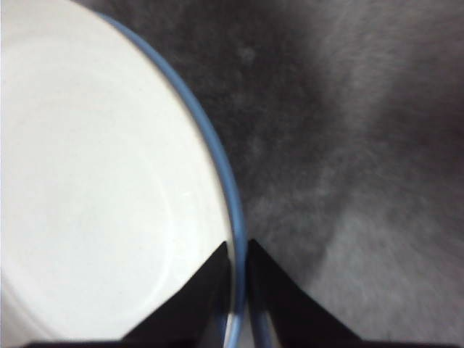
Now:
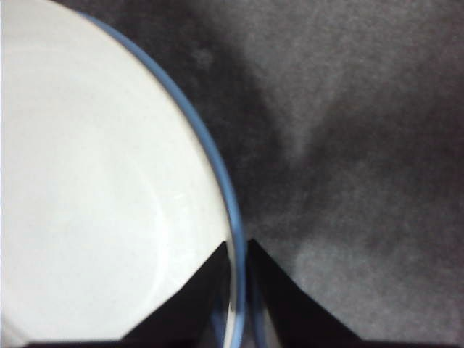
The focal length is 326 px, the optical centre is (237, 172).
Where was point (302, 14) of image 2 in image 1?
[332, 17]
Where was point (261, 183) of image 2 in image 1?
[293, 163]
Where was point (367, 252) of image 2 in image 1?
[387, 224]
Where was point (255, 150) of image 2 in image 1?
[288, 134]
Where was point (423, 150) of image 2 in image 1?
[436, 131]
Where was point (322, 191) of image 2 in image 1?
[347, 169]
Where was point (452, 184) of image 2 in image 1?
out of view
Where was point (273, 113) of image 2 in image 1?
[305, 101]
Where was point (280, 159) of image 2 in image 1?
[310, 142]
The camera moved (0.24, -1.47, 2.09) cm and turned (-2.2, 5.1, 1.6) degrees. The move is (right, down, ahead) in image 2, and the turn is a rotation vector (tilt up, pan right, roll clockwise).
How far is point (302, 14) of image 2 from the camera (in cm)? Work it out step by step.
In image 1: (332, 17)
Lens distortion: small
Corrected for the turn = (332, 17) rotated by (2.2, -5.1, -1.6) degrees = (298, 3)
Disparity in y = 3 − 14 = -11 px
Pixels from centre = 3 − 172 = -169 px
Depth = (focal length × move down − pixels from centre × move ahead) / disparity = (326 × (-1.47) − (-169) × 2.09) / (-11) = (-479.22 − (-353.21)) / (-11) = -126.01 / (-11) = 11.5 cm
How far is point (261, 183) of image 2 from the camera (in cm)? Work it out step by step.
In image 1: (293, 163)
Lens distortion: small
Corrected for the turn = (293, 163) rotated by (2.2, -5.1, -1.6) degrees = (263, 149)
Disparity in y = 149 − 183 = -34 px
Pixels from centre = 149 − 172 = -23 px
Depth = (focal length × move down − pixels from centre × move ahead) / disparity = (326 × (-1.47) − (-23) × 2.09) / (-34) = (-479.22 − (-48.07)) / (-34) = -431.15 / (-34) = 12.7 cm
